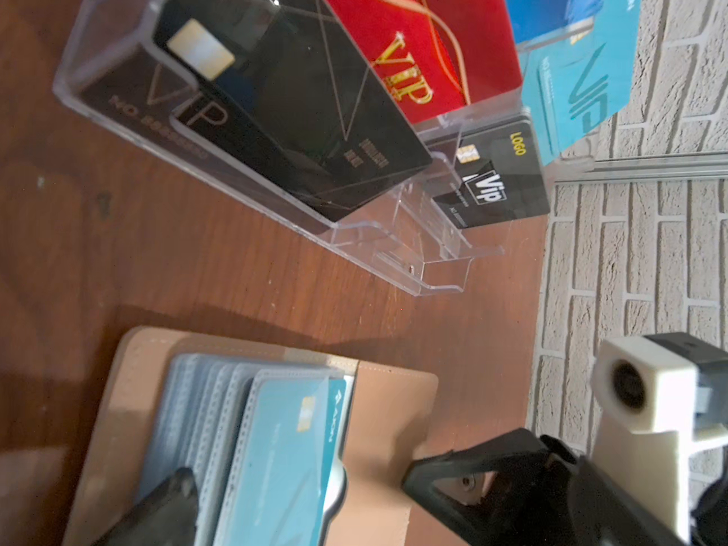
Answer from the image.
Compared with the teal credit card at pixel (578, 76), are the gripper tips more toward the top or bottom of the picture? The gripper tips are closer to the bottom edge than the teal credit card at pixel (578, 76).
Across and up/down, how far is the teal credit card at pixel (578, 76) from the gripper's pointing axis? To center the teal credit card at pixel (578, 76) on the tool axis, the gripper moves 9.1 centimetres to the right and 8.2 centimetres up.
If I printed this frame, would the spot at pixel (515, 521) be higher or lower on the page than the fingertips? In the frame, the spot at pixel (515, 521) appears lower than the fingertips.
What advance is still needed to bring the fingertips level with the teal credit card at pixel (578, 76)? The approach depth from the fingertips to the teal credit card at pixel (578, 76) is about 12.9 centimetres.
